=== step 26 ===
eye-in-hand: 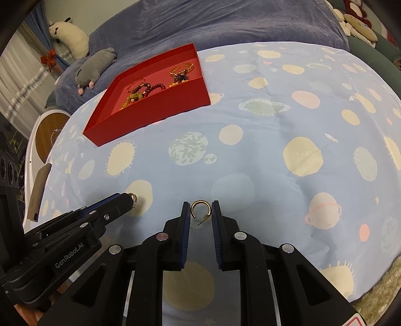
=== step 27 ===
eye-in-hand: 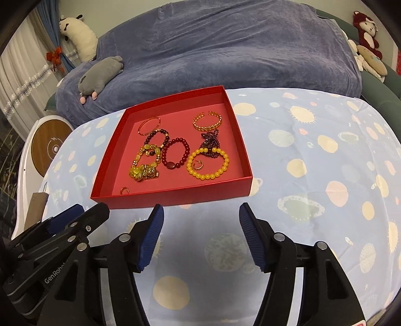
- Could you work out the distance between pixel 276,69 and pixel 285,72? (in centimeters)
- 5.1 centimeters
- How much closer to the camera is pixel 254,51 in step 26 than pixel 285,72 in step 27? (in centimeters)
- 32.2 centimeters
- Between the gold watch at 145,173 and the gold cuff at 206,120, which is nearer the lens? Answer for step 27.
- the gold watch
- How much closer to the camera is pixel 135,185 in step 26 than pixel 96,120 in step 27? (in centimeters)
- 28.3 centimeters
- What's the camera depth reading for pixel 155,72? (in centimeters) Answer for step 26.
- 36.0 centimeters
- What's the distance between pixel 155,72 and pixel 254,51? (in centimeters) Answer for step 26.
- 27.1 centimeters
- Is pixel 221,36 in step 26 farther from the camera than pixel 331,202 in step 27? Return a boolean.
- true
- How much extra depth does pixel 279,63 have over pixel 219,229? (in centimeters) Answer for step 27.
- 42.0 centimeters
